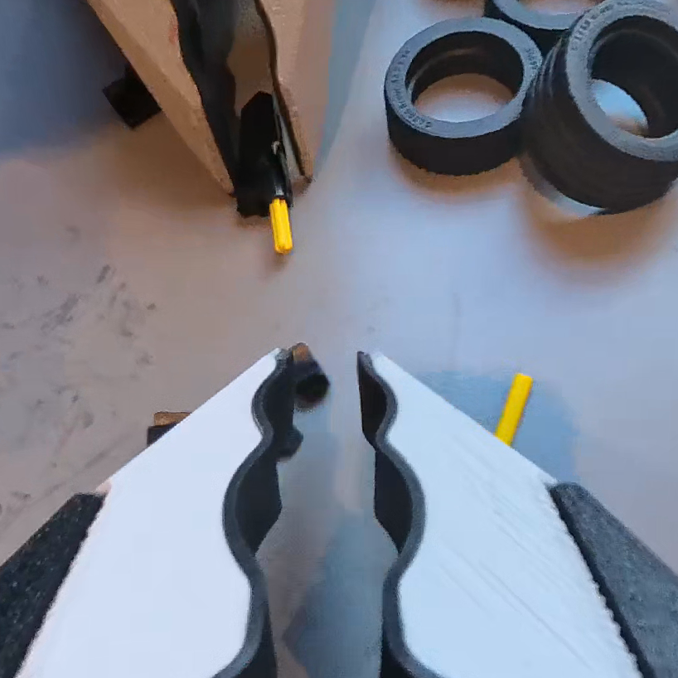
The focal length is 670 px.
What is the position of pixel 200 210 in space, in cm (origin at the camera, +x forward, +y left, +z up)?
(20.2, 4.1, 3.6)

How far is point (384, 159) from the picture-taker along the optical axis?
200 millimetres

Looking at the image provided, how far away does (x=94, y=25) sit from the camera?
0.801 ft

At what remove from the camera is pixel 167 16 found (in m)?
0.178

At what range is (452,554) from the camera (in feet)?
0.269

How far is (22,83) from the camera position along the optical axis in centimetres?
23.8

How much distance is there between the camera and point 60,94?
0.763 feet

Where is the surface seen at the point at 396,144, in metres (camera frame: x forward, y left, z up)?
(0.197, -0.016, 0.053)

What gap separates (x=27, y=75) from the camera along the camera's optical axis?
0.238 metres

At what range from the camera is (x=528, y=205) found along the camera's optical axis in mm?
186

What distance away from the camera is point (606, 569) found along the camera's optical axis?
80 mm

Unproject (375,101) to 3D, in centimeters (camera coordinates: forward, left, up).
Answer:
(21.0, -1.1, 6.8)
